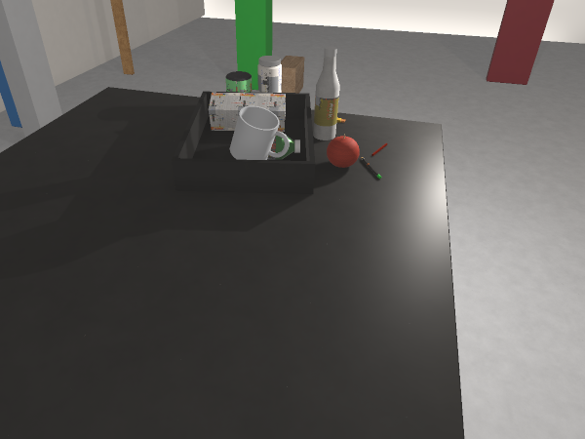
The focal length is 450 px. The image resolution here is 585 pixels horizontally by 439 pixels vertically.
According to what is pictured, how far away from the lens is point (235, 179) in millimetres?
958

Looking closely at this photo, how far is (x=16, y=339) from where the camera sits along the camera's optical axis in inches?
25.62

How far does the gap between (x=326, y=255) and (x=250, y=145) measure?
0.294m

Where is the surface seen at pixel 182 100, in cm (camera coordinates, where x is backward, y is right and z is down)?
(-138.5, -34.3, -37.1)

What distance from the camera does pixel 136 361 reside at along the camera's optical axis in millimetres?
630

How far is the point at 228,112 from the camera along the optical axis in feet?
3.819

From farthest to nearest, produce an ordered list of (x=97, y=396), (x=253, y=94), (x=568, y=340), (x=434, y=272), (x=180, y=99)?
(x=568, y=340), (x=180, y=99), (x=253, y=94), (x=434, y=272), (x=97, y=396)

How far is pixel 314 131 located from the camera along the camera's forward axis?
1.193 m

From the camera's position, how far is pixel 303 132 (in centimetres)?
121.9

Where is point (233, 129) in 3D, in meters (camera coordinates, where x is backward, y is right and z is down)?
(-1.211, -0.160, -0.245)

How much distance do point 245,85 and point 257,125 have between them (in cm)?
29.6

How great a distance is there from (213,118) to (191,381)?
0.752 metres

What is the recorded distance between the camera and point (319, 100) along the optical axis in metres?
1.132

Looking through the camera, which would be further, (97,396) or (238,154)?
(238,154)

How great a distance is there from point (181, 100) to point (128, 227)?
64.6 centimetres

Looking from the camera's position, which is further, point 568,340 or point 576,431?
point 568,340

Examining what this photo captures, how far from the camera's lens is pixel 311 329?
68.7cm

